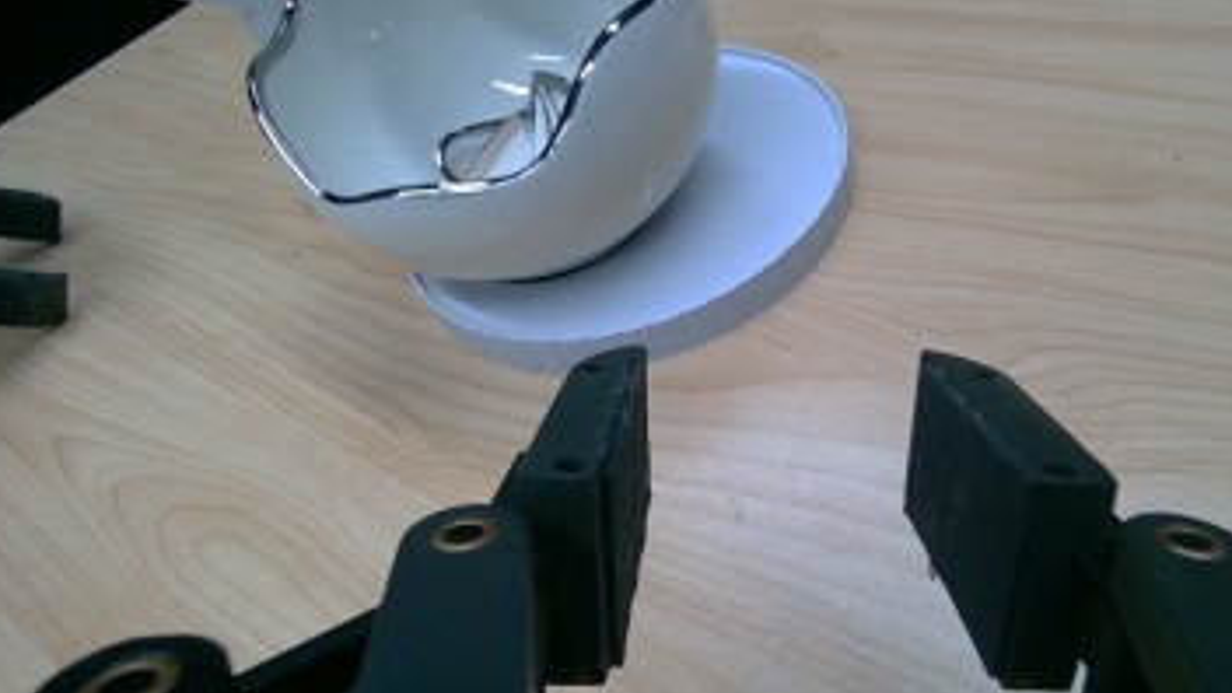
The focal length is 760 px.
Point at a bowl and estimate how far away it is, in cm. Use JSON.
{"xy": [481, 96], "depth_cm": 28.0}
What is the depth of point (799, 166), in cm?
26.1
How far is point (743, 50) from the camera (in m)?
0.314
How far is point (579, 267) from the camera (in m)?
0.253
